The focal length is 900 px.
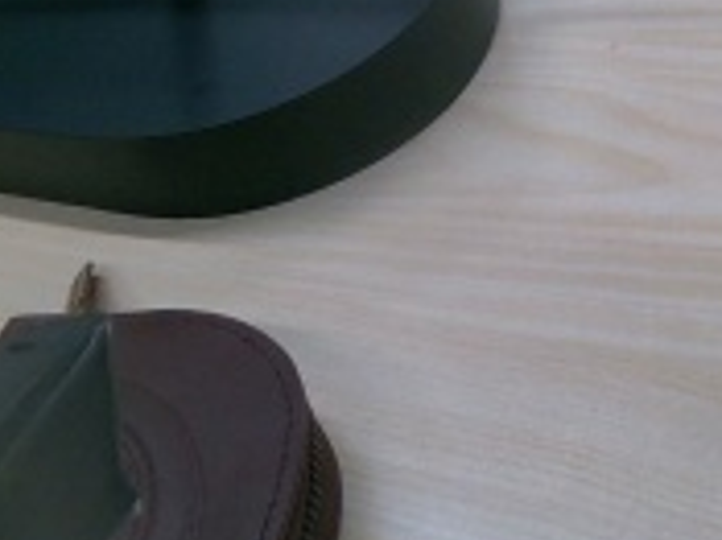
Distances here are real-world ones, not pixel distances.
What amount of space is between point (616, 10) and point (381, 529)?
163 millimetres

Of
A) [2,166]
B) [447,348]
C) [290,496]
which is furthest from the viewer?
[2,166]

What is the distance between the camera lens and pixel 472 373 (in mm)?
188

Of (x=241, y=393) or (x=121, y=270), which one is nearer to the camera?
(x=241, y=393)

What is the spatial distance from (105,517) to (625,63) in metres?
0.192

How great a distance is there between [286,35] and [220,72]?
24 mm

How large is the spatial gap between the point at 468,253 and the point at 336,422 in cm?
5.2

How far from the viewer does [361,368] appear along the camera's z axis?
0.196 metres

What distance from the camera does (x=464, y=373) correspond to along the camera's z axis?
0.619ft

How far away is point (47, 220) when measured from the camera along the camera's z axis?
259mm

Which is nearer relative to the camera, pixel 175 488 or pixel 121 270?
pixel 175 488

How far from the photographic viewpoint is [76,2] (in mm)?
336

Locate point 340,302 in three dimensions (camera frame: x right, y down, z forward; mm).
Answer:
(-5, 8, 210)

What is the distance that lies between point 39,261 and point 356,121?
0.097 metres

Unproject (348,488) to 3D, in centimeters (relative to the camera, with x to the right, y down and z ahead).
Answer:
(-0.2, 4.4, 17.8)

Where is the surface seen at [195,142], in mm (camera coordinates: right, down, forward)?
(-40, -31, 221)

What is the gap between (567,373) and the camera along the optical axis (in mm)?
182

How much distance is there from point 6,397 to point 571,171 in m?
0.166

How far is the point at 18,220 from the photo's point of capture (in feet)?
0.864

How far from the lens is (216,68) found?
283 mm

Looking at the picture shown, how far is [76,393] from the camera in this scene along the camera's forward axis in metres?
0.087

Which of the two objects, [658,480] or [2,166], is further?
[2,166]

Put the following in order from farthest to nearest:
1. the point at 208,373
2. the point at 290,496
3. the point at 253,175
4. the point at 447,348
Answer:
1. the point at 253,175
2. the point at 447,348
3. the point at 208,373
4. the point at 290,496
